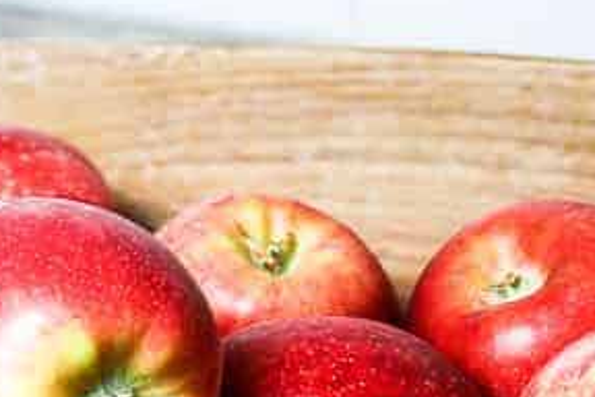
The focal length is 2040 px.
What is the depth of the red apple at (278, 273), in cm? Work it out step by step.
Edges: (158, 230), (397, 318)
Real size ≈ 8.5 cm
Size in pixels = sqrt((397 - 158)^2 + (318 - 230)^2) = 255 px
Distance = focal length * real size / size in pixels = 2040 * 8.5 / 255 = 68.0 cm
